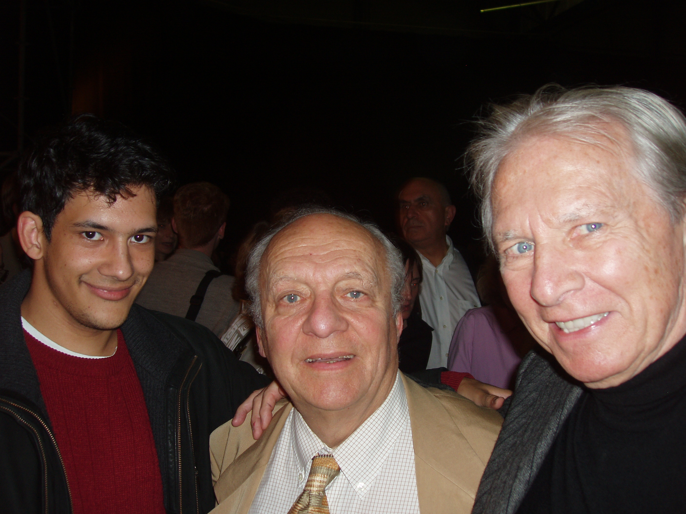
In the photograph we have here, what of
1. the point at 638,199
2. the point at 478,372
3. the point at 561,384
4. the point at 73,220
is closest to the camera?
the point at 638,199

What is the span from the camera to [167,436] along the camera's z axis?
182 cm

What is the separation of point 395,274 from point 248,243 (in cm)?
125

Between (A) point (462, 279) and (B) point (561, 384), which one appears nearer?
(B) point (561, 384)

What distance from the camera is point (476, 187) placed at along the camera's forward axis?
160 cm

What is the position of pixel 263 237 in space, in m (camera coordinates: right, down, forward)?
(-0.36, -0.09, 2.05)

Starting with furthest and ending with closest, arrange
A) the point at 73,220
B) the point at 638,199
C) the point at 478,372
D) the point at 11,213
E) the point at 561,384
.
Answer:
1. the point at 11,213
2. the point at 478,372
3. the point at 73,220
4. the point at 561,384
5. the point at 638,199

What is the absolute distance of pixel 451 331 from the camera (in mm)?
3602

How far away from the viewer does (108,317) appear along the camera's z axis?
178 cm

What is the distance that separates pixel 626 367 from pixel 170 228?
4.55 metres

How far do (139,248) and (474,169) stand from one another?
1.39 meters

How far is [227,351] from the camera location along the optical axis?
227cm

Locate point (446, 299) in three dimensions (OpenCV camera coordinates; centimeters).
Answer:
(86, 36, 371)

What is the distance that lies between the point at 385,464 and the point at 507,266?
840 millimetres

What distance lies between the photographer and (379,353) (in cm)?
161

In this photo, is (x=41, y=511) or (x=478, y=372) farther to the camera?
(x=478, y=372)

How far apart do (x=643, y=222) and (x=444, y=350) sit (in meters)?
2.69

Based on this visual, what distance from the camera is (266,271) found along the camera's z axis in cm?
179

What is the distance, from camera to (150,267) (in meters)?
1.94

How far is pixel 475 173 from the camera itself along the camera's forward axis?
4.96 ft

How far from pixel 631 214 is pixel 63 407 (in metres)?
1.99

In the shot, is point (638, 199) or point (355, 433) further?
point (355, 433)

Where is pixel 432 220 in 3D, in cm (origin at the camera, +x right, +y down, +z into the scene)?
(79, -32, 394)
